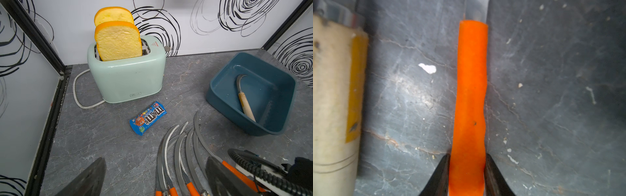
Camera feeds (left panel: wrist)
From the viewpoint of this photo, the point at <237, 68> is 21.7in away.
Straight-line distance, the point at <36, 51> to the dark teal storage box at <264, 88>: 37.3in.
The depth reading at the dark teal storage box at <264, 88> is 19.7in.
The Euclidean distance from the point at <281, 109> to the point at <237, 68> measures 9.5in.
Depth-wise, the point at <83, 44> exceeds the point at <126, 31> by 9.2in.
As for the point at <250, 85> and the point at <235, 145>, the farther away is the point at <250, 85>.
